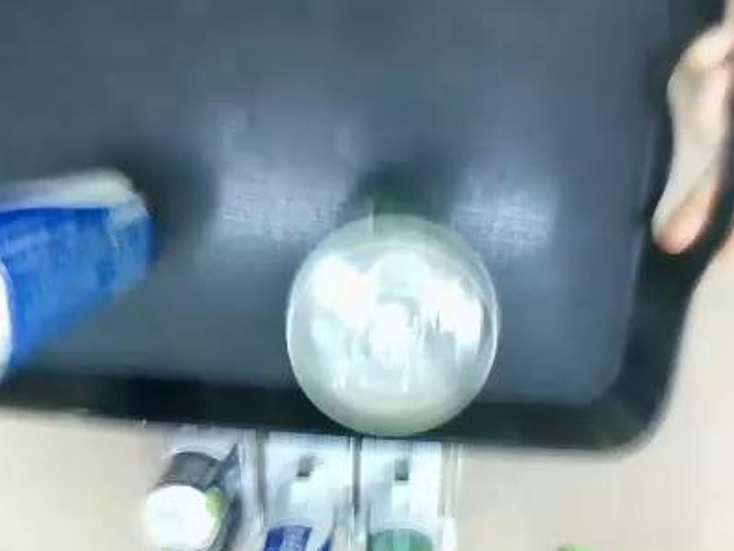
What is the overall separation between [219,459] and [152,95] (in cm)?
24.7

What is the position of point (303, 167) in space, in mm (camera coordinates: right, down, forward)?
(-34, -58, 358)

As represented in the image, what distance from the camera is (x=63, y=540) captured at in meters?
0.555

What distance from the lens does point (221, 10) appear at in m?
0.342

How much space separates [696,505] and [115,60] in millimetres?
572

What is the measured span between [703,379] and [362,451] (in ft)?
0.946

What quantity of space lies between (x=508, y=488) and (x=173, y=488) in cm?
27.6

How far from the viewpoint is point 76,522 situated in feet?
1.803

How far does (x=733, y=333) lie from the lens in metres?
0.498

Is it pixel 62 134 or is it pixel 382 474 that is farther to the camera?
pixel 382 474

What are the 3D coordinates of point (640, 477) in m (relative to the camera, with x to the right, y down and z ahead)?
(0.234, 0.168, 0.526)

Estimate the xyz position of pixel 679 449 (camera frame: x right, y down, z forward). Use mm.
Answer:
(267, 144, 520)

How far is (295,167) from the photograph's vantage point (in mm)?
358

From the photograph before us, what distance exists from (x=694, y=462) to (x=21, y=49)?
1.949 feet

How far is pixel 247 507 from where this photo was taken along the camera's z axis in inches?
20.73

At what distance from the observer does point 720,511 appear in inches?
20.94

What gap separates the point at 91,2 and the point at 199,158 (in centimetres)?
11.4

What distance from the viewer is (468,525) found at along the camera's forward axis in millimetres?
539

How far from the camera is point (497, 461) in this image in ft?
1.721
